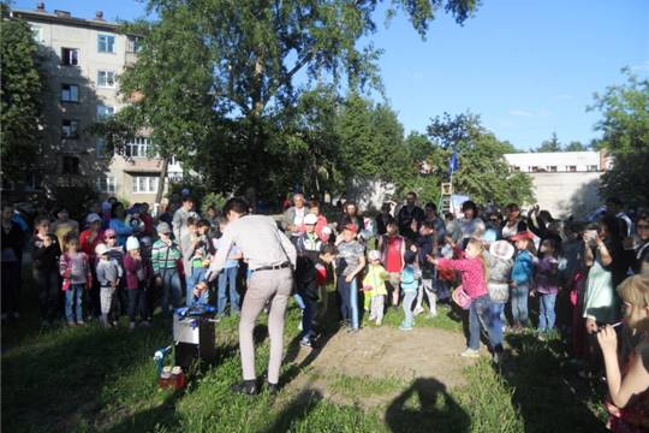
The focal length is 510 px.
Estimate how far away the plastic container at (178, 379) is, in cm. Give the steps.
Endpoints: (175, 365), (180, 389)
Real size ≈ 23.5 cm
Apparent size = √((180 − 175)² + (389 − 365)²) = 25 px
Distance = focal length × real size / apparent size = 510 × 23.5 / 25 = 479.4 cm
